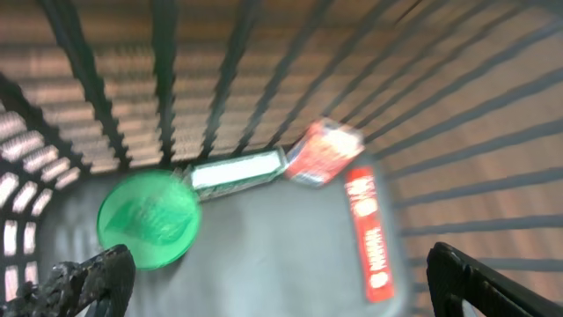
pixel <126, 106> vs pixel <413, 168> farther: Pixel <413, 168>.
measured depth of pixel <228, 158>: 289mm.
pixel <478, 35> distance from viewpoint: 206mm.
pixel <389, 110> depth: 299mm.
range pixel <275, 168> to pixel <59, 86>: 189mm.
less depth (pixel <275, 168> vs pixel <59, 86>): Pixel <59, 86>.
